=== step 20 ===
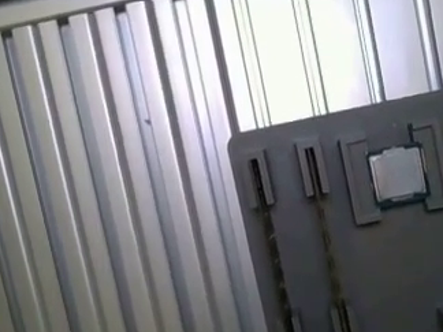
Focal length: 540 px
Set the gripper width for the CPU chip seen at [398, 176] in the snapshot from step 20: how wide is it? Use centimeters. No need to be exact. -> 3
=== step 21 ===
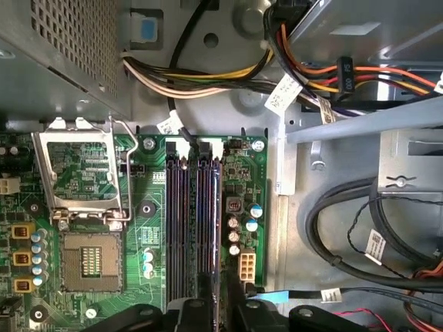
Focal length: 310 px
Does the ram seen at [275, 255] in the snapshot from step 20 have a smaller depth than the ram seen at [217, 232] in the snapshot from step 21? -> No
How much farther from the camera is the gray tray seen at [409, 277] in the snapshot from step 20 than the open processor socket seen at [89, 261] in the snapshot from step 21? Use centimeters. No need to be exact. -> 15
